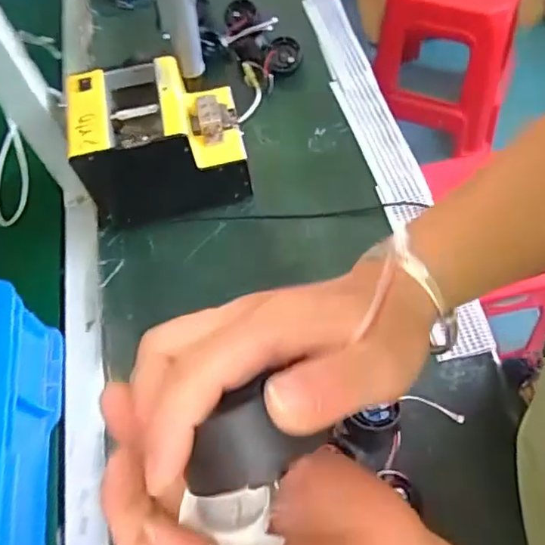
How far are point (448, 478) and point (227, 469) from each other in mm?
402

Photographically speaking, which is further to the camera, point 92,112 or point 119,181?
point 119,181

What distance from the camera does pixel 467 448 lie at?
1.751ft

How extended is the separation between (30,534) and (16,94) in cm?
42.7

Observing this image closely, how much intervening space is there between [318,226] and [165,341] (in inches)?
19.00

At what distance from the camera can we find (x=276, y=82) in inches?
30.92

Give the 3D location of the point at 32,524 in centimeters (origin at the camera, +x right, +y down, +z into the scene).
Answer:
(-21.2, 21.8, 54.0)

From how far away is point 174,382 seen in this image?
18.1cm

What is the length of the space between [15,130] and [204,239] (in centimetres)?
24.7

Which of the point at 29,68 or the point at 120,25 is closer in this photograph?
the point at 29,68

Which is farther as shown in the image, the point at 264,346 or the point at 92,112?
the point at 92,112

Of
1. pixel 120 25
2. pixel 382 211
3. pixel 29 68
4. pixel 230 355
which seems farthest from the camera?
pixel 120 25

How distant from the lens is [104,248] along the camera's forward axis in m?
0.679

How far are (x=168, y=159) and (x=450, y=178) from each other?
60.9 cm

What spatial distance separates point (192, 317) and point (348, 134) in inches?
21.85

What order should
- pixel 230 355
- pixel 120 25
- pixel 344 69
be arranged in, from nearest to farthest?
pixel 230 355
pixel 344 69
pixel 120 25

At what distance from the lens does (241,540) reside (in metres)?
0.213

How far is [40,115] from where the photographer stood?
2.018ft

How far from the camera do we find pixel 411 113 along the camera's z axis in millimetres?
1439

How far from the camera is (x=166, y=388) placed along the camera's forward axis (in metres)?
0.179

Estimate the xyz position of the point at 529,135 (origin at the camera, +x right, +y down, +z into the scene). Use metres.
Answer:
(0.155, -0.083, 0.312)

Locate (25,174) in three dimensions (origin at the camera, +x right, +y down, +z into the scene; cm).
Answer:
(-28.7, -12.0, 65.3)

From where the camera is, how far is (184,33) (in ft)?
1.956
